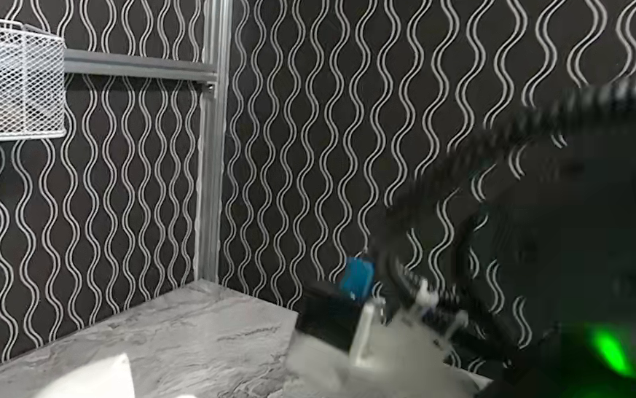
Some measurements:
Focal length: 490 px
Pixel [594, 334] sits 16.3 centimetres from the camera.
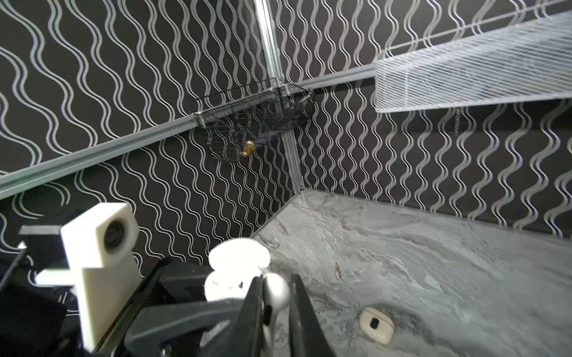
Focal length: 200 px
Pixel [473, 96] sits 35.5 centimetres from the camera.
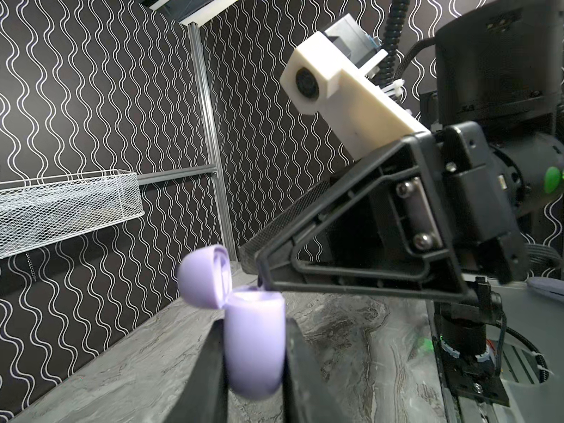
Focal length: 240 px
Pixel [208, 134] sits 98.0 centimetres from the camera.
